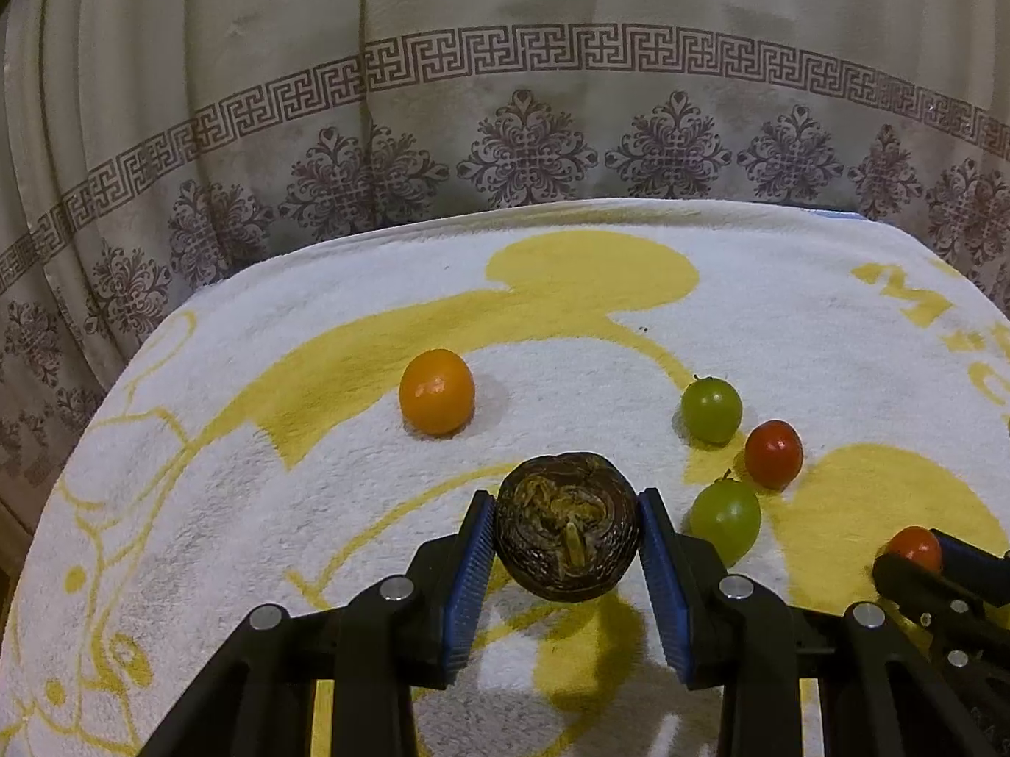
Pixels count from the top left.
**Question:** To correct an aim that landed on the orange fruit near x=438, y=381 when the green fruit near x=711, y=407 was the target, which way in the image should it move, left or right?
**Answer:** right

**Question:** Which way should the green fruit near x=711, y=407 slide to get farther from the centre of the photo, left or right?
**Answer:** right

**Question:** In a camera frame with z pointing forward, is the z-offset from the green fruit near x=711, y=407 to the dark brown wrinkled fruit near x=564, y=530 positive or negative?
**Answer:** negative

